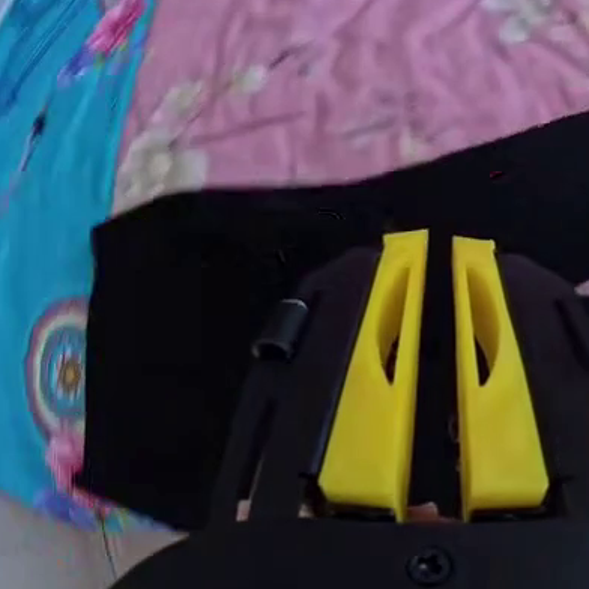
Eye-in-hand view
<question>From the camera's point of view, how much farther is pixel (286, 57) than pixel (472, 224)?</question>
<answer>Pixel (286, 57) is 0.121 meters farther back.</answer>
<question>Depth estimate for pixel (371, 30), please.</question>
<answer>It's 0.453 meters away.</answer>
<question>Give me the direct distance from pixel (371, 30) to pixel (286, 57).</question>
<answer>I get 0.114 meters.</answer>
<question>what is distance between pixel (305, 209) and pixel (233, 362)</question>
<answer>Roughly 0.172 meters in a straight line.</answer>
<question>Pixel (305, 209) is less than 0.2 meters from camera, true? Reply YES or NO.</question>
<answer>NO</answer>
